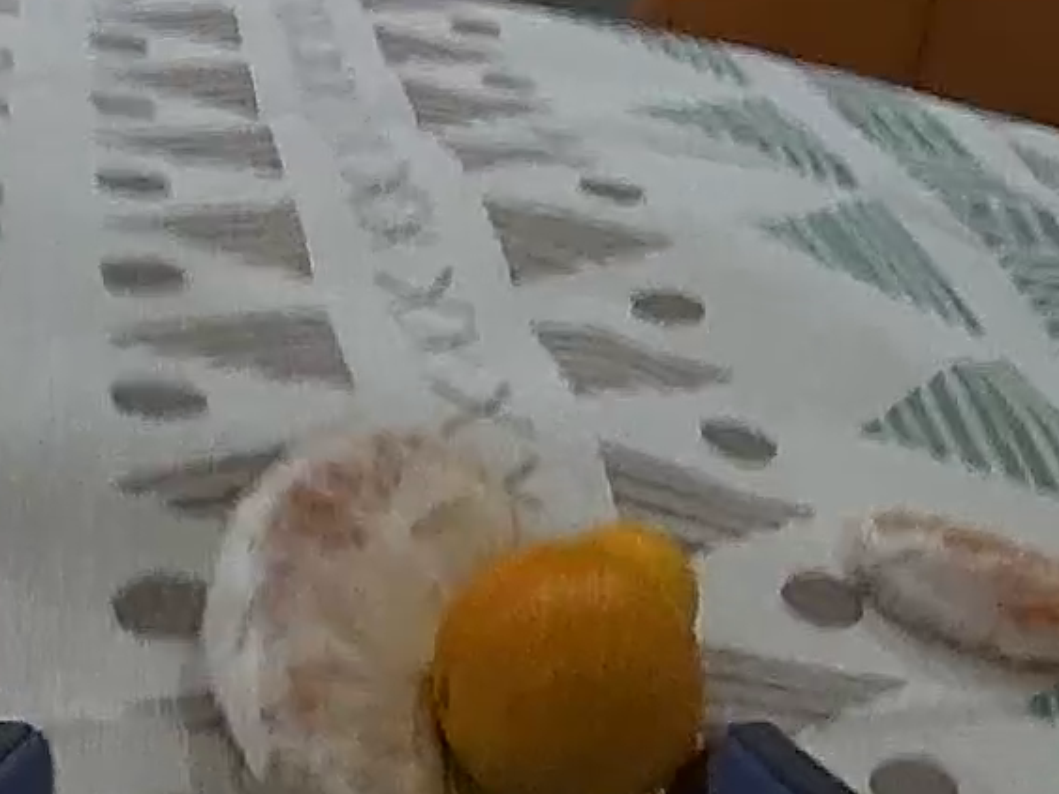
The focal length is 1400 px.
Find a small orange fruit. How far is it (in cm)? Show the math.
Pixel: (567, 691)
Edges: (429, 693), (699, 669)
Size in the image = √((699 - 429)² + (693 - 669)²) = 271 px
Actual size ≈ 3.9 cm
Distance from the camera = focal length · actual size / size in the image = 1400 · 3.9 / 271 = 20.1 cm
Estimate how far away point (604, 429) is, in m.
0.286
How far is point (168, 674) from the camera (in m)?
0.212
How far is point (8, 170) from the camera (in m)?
0.326
